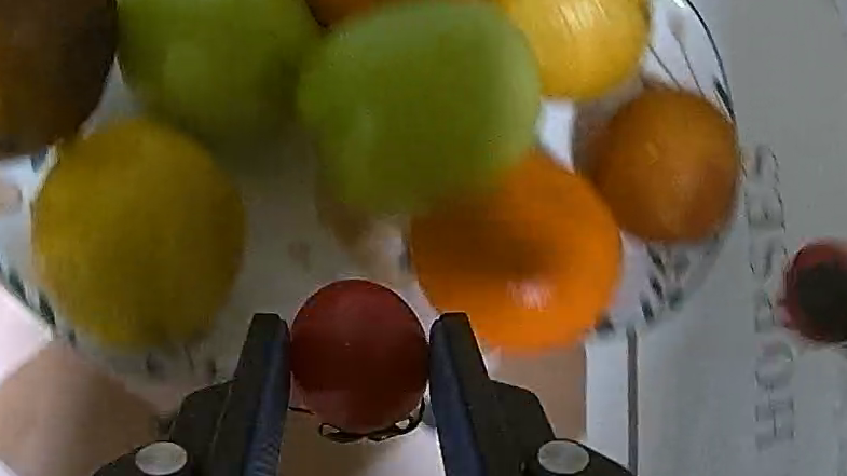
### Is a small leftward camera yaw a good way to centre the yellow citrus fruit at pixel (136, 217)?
Yes

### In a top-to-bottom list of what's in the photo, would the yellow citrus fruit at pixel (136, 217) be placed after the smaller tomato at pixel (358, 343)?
No

